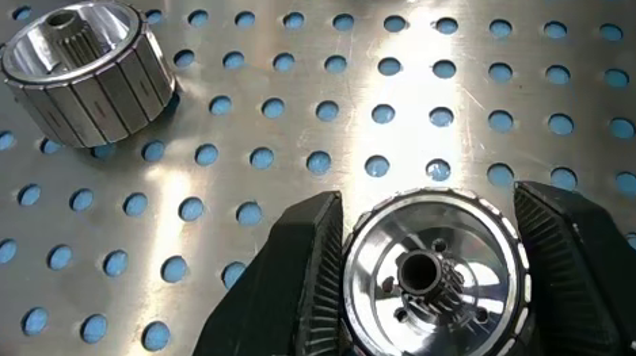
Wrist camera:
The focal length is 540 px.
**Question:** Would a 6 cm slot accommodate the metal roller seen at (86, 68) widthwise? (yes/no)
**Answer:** yes

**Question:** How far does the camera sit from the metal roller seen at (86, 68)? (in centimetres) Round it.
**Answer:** 13

